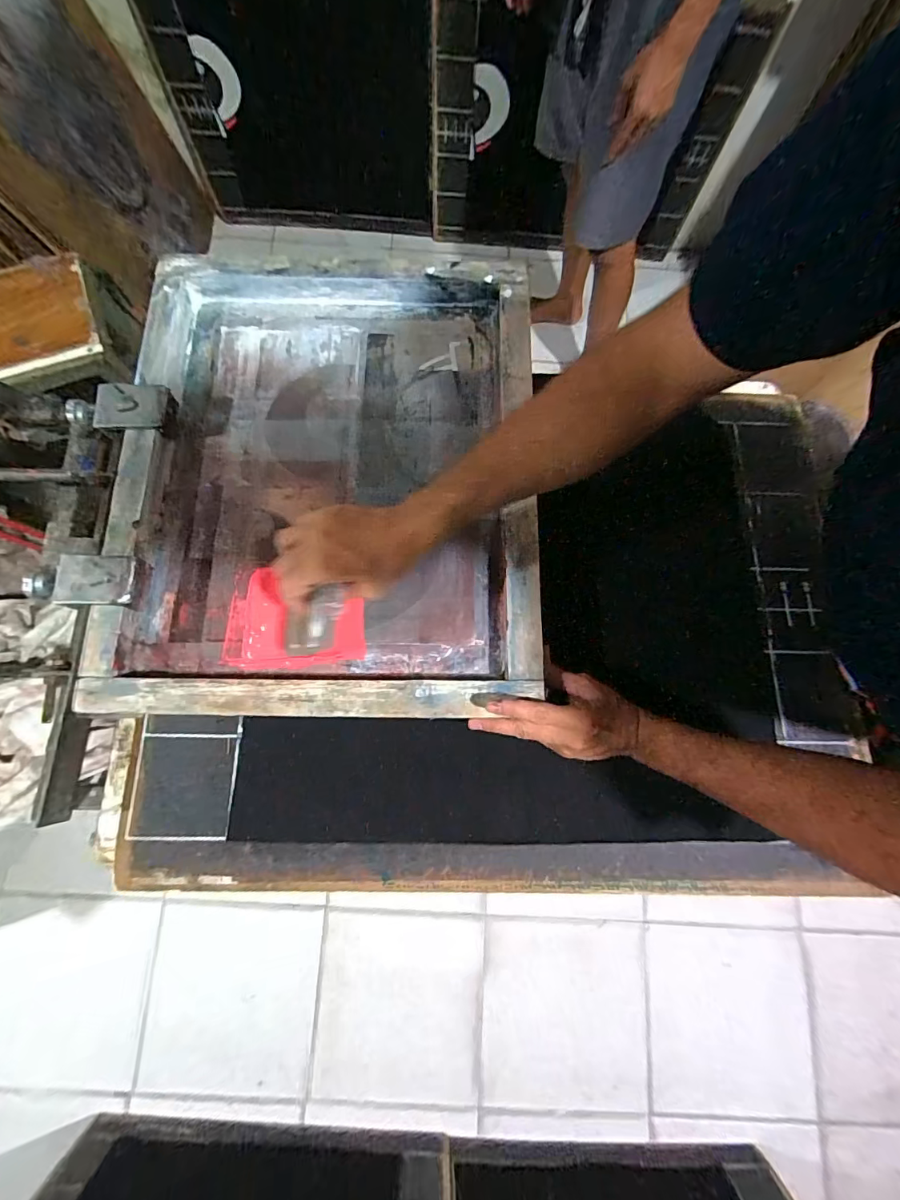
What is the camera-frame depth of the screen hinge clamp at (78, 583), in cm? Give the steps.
Edges: (22, 579), (134, 579)
Physical size across the view ≈ 11.8 cm
Size in the image = 134 − 22 = 112 px
Focal length ≈ 450 px
Distance = focal length × physical size / size in the image = 450 × 11.8 / 112 = 47.4 cm
